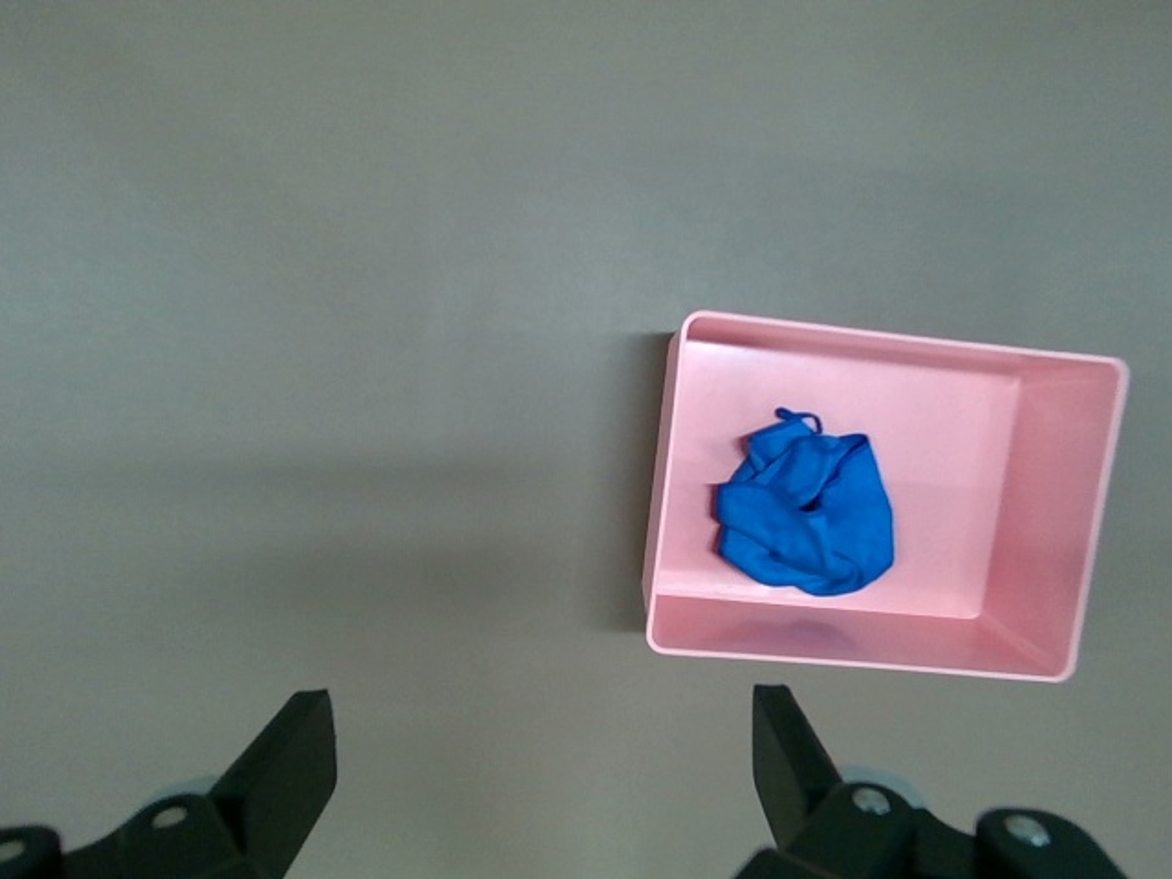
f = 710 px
The pink bin near (1063,531) is how far from the wad near (806,515)?
Answer: Just about 0.191 m.
Am I right that the wad near (806,515) is wider than 0.25 m? Reply YES or NO.
Answer: NO
Work out how far the wad near (806,515) is from the camera's viewpoint.
Answer: Roughly 0.574 m.
